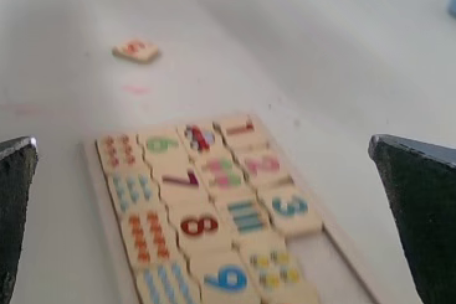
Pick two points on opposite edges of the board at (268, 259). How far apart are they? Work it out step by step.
Actual span ≈ 12.8 cm
Edge pixels: (121, 297), (348, 239)
Span in the image = sqrt((348 - 121)^2 + (297 - 239)^2) = 234 px
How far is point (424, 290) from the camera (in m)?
0.084
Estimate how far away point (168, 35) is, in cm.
46.5
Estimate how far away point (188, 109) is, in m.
0.370
